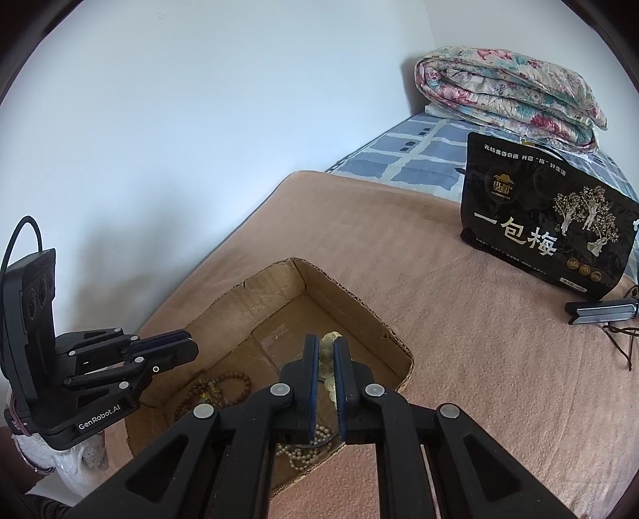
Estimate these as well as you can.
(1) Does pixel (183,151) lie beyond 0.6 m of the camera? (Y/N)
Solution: N
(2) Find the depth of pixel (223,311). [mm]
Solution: About 239 mm.
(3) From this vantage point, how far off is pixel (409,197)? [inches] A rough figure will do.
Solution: I'd estimate 14 in.
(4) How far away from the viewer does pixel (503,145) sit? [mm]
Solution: Its depth is about 171 mm.
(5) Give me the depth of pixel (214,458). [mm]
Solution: It's about 52 mm away.
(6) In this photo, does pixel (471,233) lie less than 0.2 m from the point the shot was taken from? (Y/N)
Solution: N
